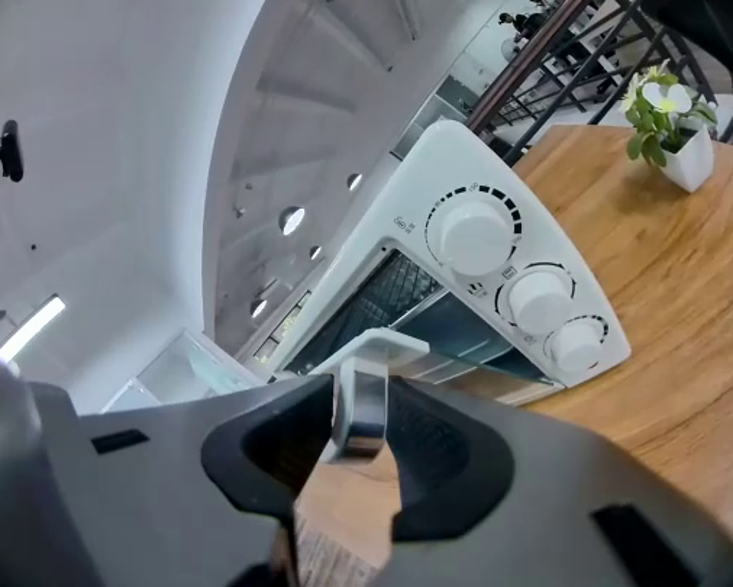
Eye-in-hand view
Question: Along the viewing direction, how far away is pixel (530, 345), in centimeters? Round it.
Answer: I'd say 15 cm.

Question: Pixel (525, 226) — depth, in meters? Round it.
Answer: It's roughly 0.10 m from the lens.

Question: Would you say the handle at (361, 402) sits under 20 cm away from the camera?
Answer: yes

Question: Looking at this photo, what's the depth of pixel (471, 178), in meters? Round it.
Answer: Pixel (471, 178) sits about 0.09 m away.

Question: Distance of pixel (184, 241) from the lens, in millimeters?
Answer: Close to 1688 mm.

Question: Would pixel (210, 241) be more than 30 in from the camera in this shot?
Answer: yes

